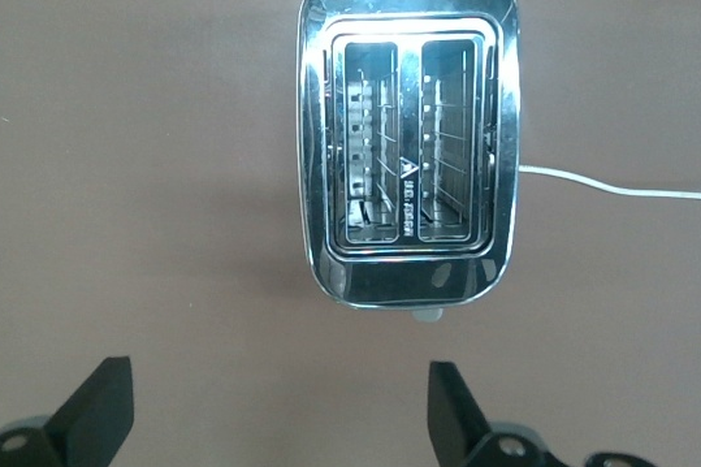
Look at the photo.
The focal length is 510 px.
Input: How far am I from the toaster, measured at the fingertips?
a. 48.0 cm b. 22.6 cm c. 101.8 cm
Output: b. 22.6 cm
